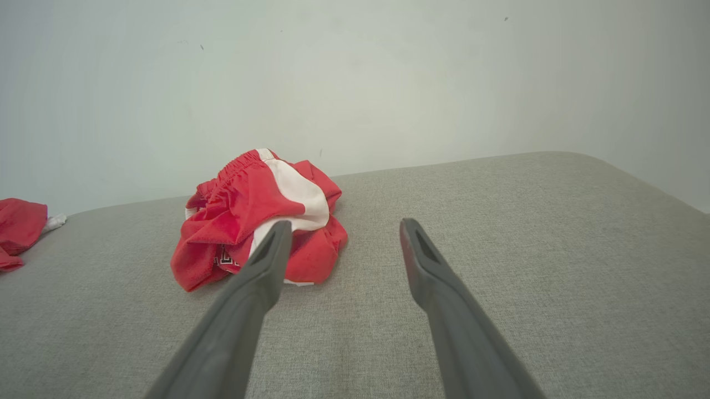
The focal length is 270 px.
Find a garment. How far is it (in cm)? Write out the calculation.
Position in the image: (264, 190)
Endpoints: (184, 222), (331, 214)
Size in pixels = √((331 − 184)² + (222 − 214)²) = 147 px
Actual size ≈ 13.1 cm
Depth = focal length × actual size ÷ size in pixels = 270 × 13.1 ÷ 147 = 24.1 cm
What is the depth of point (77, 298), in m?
0.278
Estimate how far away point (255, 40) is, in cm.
53.2
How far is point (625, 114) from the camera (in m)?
0.553
